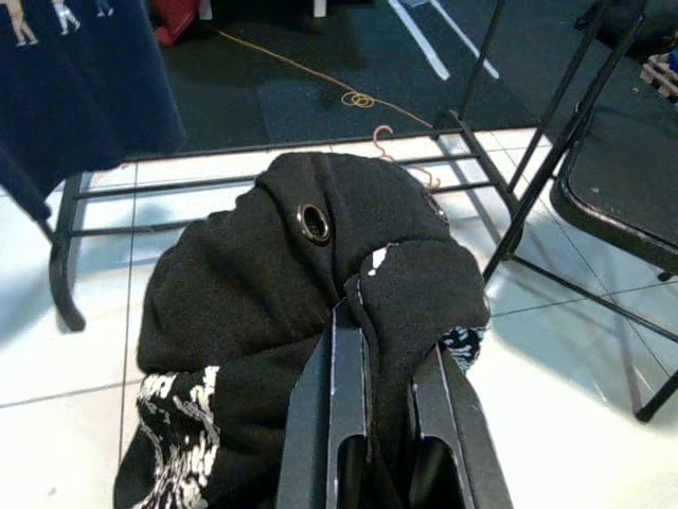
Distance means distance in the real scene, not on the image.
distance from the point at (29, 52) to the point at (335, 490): 26.7 inches
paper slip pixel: not in this picture
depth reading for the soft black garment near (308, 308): 4.6 inches
